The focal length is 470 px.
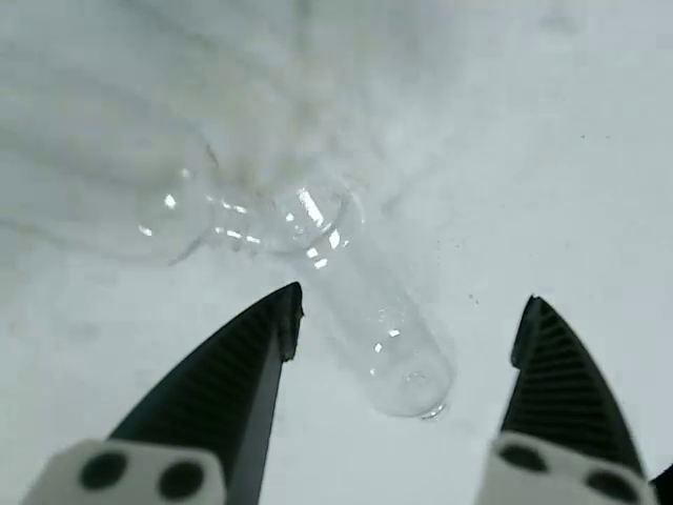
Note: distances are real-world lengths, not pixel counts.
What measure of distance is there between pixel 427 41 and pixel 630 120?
0.307ft

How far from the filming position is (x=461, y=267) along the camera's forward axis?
0.655 feet

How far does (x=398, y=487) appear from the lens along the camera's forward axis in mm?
247

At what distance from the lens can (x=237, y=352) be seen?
0.109 meters

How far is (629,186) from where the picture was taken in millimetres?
202

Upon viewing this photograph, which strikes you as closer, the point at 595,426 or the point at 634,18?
the point at 595,426

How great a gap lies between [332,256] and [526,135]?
86mm

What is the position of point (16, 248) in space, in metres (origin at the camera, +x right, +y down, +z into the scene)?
(-0.107, -0.001, 0.153)

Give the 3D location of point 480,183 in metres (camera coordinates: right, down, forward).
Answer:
(0.052, -0.027, 0.184)

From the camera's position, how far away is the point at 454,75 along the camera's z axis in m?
0.161

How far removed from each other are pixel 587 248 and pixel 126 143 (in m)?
0.188

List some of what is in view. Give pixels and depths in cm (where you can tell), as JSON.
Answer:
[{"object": "clear bottle", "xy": [363, 300]}, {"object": "table", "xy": [589, 126], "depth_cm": 18.3}]

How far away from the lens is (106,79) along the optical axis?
0.458 ft

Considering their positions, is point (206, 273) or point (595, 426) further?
point (206, 273)

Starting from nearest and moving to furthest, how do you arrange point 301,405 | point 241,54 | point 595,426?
point 595,426, point 241,54, point 301,405

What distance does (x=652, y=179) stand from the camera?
0.669ft

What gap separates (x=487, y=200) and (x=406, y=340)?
0.069m

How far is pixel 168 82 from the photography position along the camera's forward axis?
0.145 meters
